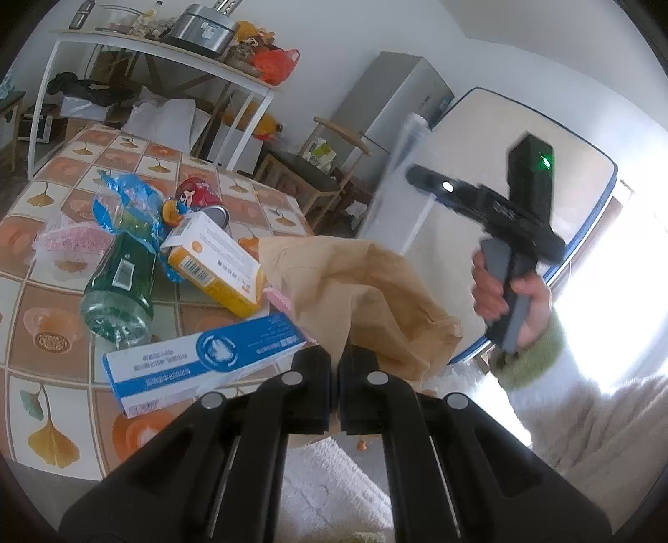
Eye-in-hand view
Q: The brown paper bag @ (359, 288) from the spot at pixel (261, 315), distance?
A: I'd say 22.2 cm.
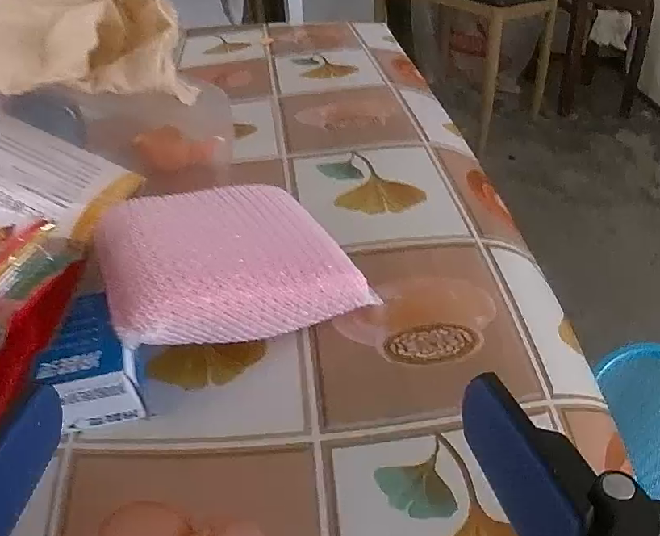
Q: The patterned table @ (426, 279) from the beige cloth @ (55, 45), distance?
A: I'd say 20.8 cm.
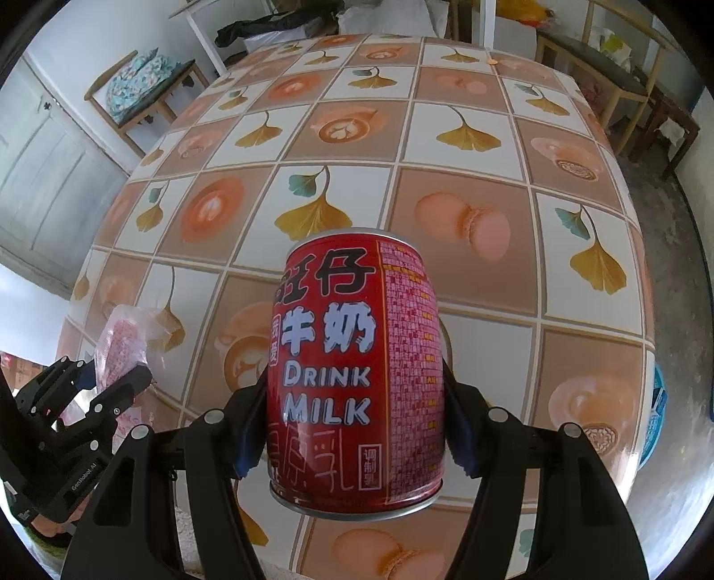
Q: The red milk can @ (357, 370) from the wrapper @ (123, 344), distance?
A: I'd say 16.2 cm.
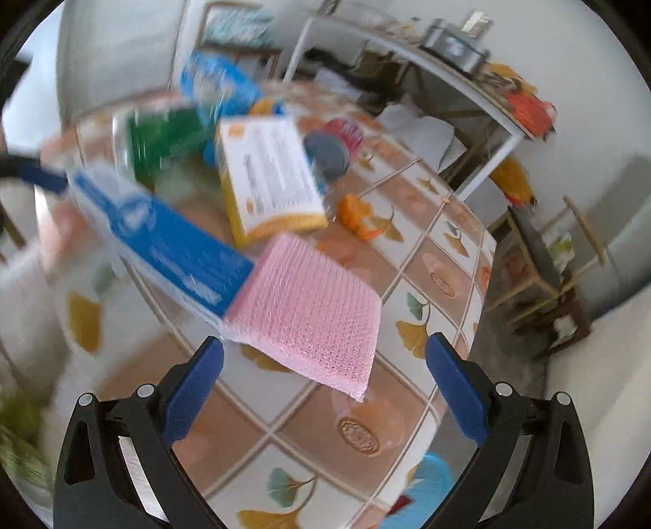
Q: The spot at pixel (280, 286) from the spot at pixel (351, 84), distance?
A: I'd say 128.0 cm.
